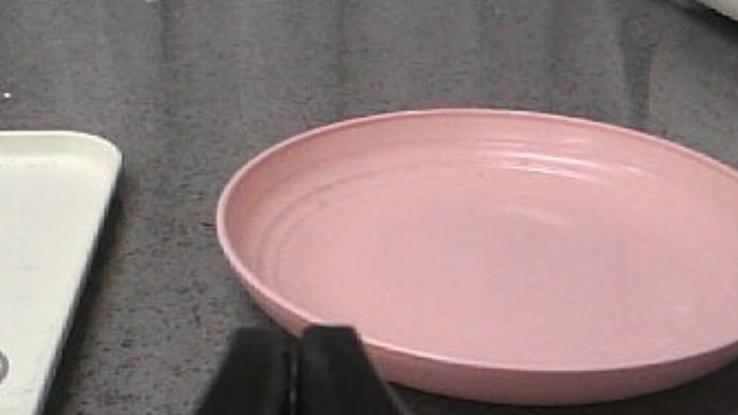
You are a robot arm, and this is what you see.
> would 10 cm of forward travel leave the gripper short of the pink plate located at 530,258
Yes
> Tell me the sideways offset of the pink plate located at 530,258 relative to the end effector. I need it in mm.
Right 88 mm
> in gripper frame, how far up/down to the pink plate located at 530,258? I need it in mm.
Down 113 mm
